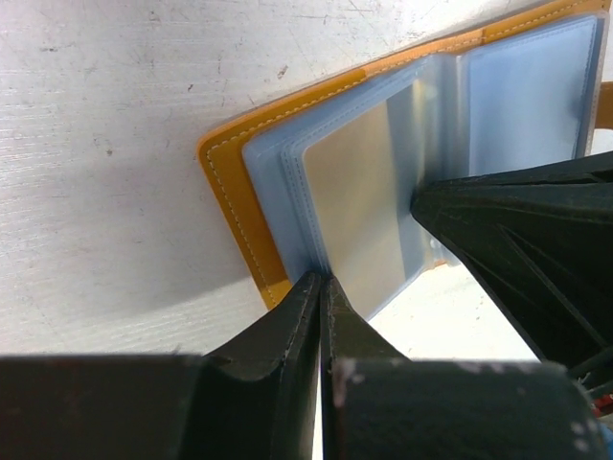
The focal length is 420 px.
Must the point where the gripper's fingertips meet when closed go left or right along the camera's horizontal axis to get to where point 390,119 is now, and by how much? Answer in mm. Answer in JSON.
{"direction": "right", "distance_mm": 22}

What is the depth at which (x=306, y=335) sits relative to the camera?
0.091 metres

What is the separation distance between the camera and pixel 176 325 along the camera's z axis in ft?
0.506

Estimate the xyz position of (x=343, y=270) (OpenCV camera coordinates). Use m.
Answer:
(0.014, 0.015, 0.154)

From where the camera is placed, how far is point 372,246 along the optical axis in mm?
159

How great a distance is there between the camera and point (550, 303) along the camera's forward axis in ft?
0.433

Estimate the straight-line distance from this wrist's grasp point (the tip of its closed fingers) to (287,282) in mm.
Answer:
14

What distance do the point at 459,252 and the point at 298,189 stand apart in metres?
0.071

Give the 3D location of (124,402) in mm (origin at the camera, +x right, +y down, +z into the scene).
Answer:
(-14, 13, 31)

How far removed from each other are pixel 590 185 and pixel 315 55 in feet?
0.287

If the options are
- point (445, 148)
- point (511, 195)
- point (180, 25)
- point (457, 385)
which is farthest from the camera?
point (445, 148)

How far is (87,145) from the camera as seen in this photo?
111mm

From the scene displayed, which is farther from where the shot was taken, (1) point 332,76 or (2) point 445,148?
(2) point 445,148

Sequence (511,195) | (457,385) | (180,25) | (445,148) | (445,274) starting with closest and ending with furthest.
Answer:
(457,385), (180,25), (511,195), (445,148), (445,274)

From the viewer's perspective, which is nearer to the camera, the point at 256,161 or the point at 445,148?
the point at 256,161

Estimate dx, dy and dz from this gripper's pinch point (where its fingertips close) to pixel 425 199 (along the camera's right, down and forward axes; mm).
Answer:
(40, -30, 5)

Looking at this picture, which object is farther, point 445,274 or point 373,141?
point 445,274

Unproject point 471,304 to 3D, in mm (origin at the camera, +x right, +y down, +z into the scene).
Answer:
(98, 44, 238)

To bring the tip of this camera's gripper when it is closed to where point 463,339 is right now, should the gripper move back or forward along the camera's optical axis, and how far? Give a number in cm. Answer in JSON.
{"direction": "forward", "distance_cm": 10.7}

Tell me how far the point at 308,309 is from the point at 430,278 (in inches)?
4.68

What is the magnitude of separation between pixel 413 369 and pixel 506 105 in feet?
0.467

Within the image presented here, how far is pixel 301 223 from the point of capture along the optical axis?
0.437ft

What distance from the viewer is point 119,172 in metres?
0.118

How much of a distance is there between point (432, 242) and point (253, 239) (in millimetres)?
87

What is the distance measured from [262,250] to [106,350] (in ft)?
0.211

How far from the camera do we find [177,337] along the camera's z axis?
0.517ft

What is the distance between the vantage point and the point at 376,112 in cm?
13.1
